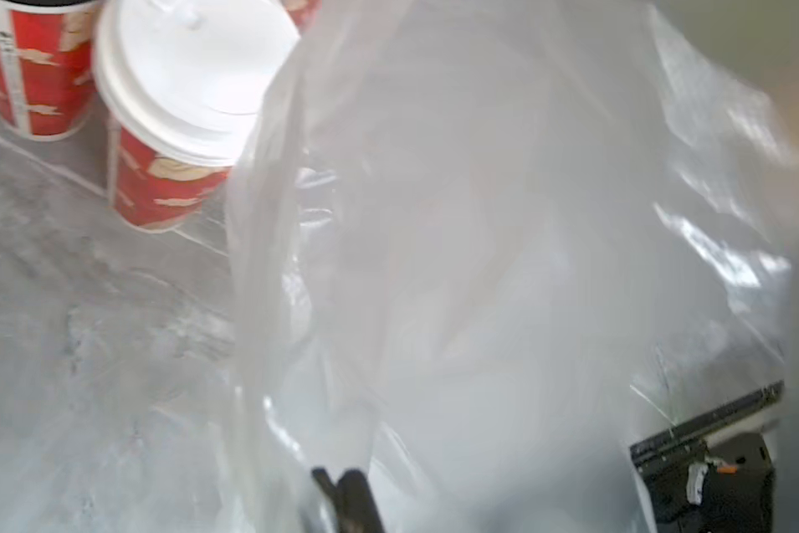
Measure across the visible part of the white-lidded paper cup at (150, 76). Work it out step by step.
Real span ~ 6.6 cm
Edges: (95, 48), (252, 127)
Span in the image = sqrt((252 - 95)**2 + (127 - 48)**2) = 176 px
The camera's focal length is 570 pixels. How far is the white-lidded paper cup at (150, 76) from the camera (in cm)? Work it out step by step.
Depth = focal length * real span / span in the image = 570 * 6.6 / 176 = 21.4 cm
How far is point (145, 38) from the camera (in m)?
0.21
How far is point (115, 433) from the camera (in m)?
0.33
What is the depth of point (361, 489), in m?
0.09
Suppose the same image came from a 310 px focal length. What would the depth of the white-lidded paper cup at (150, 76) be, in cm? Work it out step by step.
Depth = focal length * real span / span in the image = 310 * 6.6 / 176 = 11.6 cm
